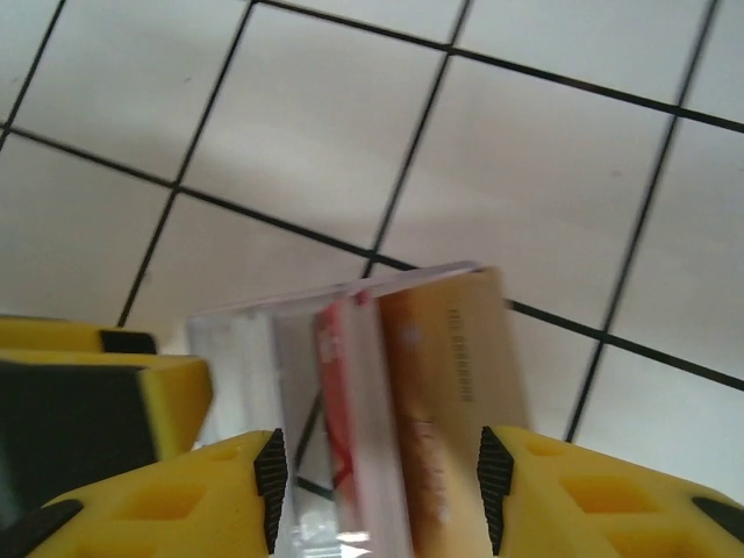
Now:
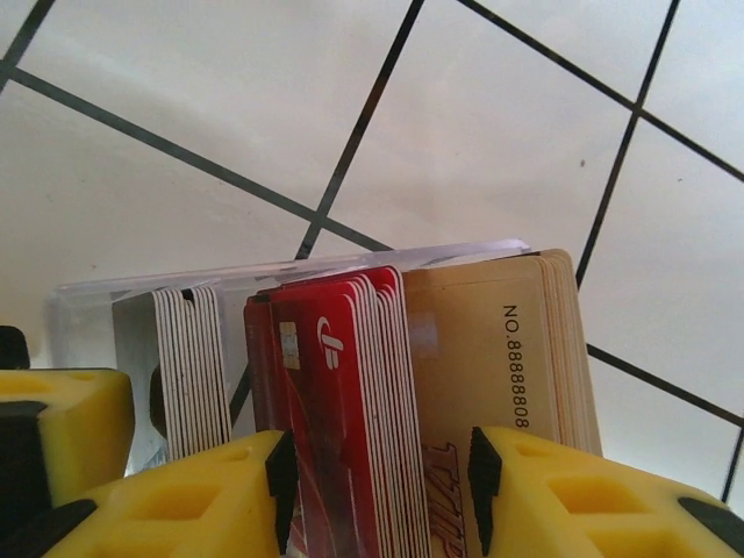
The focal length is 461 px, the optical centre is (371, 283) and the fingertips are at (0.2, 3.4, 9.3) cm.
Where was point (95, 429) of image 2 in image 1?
[181, 393]
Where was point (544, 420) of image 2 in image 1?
[486, 396]
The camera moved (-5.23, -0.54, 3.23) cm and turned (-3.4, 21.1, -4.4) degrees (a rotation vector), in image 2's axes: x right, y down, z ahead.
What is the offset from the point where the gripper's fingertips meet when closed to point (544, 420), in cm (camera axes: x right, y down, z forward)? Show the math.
In image 1: (486, 396)
Lens distortion: small
With the camera's turn undone = (486, 396) rotated by (3.4, -21.1, 4.4) degrees = (306, 367)
Disparity in x = 306 − 544 = -238 px
Pixels from centre = 306 − 371 = -65 px
Depth = (focal length × move right − pixels from centre × move ahead) ÷ disparity = (461 × (-5.23) − (-65) × 3.23) ÷ (-238) = (-2411.03 − (-209.95)) ÷ (-238) = -2201.08 ÷ (-238) = 9.2 cm
Right of the camera = (x − centre x) × depth ÷ focal length = (544 − 371) × 9.2 ÷ 461 = 3.5 cm
Down from the camera = (y − centre y) × depth ÷ focal length = (420 − 283) × 9.2 ÷ 461 = 2.7 cm
From the fingertips = (right, down, depth) − fingertips = (3.5, 2.7, 9.2) − (0.2, 3.4, 9.3) = (3.3, -0.7, -0.1) cm
If I closed now, would that point be between the fingertips? maybe
